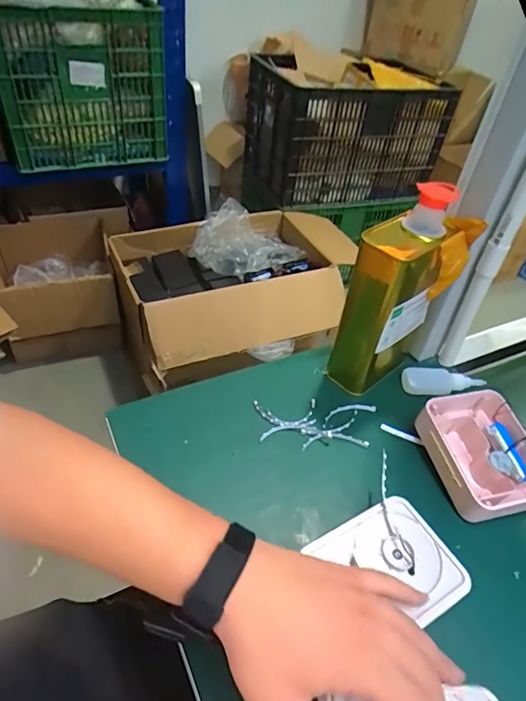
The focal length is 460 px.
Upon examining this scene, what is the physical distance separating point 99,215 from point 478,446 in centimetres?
153.2

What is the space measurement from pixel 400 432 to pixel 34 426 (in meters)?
0.390

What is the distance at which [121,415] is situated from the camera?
52.4 centimetres

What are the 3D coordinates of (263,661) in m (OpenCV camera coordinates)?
(0.000, 0.193, 0.286)

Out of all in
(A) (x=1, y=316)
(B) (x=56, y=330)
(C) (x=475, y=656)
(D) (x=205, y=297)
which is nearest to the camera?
(C) (x=475, y=656)

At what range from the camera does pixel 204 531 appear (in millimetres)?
320

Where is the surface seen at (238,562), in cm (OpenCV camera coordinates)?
(-1.6, 13.9, 30.2)

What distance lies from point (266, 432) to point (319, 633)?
251 mm

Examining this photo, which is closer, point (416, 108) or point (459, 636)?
point (459, 636)

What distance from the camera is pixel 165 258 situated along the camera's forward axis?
1582 millimetres

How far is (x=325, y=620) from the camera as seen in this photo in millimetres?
290

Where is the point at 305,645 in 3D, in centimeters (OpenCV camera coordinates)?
(2.6, 18.3, 28.6)

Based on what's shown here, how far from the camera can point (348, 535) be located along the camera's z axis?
40.5cm

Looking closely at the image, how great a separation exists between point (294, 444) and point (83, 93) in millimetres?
1122

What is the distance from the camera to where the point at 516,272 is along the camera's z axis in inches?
84.59

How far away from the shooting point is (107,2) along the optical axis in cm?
112.3

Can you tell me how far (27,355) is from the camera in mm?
1558

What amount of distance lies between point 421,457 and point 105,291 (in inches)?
45.91

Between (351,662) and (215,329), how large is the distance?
3.727 feet

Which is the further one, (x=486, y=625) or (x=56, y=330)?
(x=56, y=330)

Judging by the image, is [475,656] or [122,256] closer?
[475,656]

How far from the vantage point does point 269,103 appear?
1.545 m

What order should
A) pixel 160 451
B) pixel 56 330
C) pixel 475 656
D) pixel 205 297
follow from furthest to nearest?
pixel 56 330 → pixel 205 297 → pixel 160 451 → pixel 475 656
